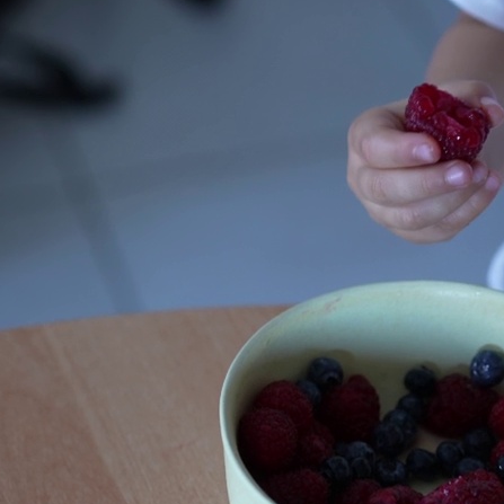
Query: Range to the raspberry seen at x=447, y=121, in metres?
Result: 0.633 meters
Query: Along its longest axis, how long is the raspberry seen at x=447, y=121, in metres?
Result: 0.028 meters
